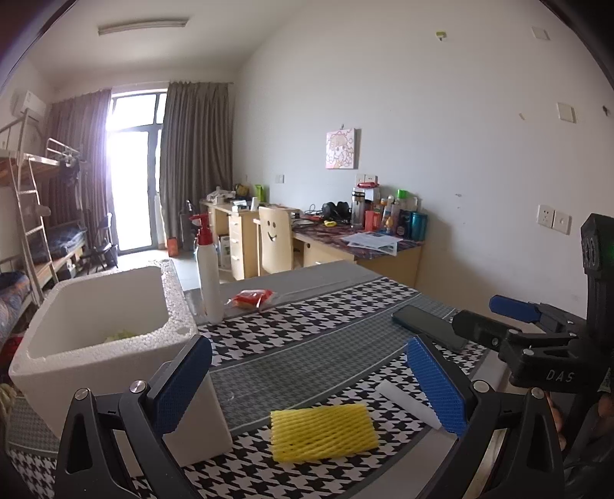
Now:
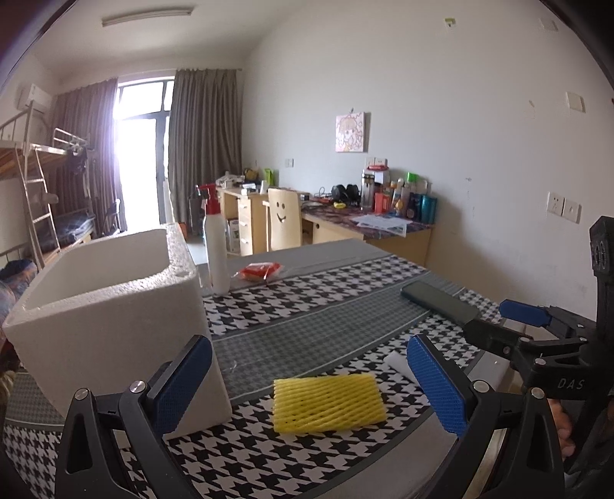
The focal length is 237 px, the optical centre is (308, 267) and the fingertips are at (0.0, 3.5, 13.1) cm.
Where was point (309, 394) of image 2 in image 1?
[305, 425]
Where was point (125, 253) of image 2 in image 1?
[121, 291]
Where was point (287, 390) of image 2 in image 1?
[284, 422]
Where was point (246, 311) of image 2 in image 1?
[241, 341]
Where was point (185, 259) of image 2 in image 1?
[183, 310]
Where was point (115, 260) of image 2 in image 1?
[111, 299]
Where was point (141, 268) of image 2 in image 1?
[138, 305]
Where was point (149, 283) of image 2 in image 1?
[151, 341]
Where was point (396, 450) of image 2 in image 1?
[388, 473]
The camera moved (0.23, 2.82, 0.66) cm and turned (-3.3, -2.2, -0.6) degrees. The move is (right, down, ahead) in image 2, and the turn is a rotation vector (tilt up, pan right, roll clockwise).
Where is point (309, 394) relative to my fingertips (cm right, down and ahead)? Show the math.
Match in image 1: (305, 425)
Lens distortion: too large to triangulate
Depth by eye ≈ 21.7 cm
Right of the camera ≈ 0.0 cm
Down from the camera ≈ 12.9 cm
From the fingertips = (right, down, depth) − fingertips = (0.0, 12.9, 21.7) − (0.0, 3.5, 13.1) = (0.0, 9.4, 8.6) cm
Between the fingers? no
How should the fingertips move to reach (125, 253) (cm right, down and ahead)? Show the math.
Match in image 1: (121, 291)
Lens distortion: too large to triangulate
Depth by eye ≈ 21.5 cm
Right of the camera ≈ -21.5 cm
Down from the camera ≈ -1.6 cm
From the fingertips = (right, down, depth) − fingertips = (-21.5, -1.6, 21.5) − (0.0, 3.5, 13.1) = (-21.5, -5.1, 8.4) cm
Between the fingers? no
